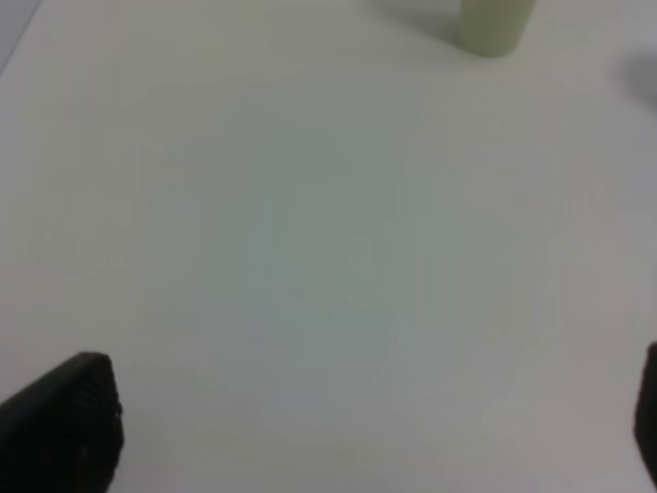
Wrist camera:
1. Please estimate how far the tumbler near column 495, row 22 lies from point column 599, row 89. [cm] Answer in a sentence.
The tumbler near column 495, row 22 and point column 599, row 89 are 9.0 centimetres apart.
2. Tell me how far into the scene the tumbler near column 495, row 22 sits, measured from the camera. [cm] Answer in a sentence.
Along the camera's viewing axis, the tumbler near column 495, row 22 is 45.1 centimetres out.
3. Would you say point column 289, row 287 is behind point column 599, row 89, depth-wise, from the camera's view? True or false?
False.
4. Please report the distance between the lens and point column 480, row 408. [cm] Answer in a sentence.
In this image, the depth of point column 480, row 408 is roughly 30.4 centimetres.
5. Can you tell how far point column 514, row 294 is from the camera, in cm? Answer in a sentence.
The z-distance from the camera to point column 514, row 294 is 34.6 centimetres.
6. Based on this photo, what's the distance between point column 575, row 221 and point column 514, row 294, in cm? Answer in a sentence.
A string stretched from point column 575, row 221 to point column 514, row 294 would measure 7.0 centimetres.
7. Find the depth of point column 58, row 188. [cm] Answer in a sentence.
The range from the camera to point column 58, row 188 is 38.9 centimetres.
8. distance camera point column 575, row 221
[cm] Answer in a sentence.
Relative to the camera, point column 575, row 221 sits at a depth of 38.0 centimetres.
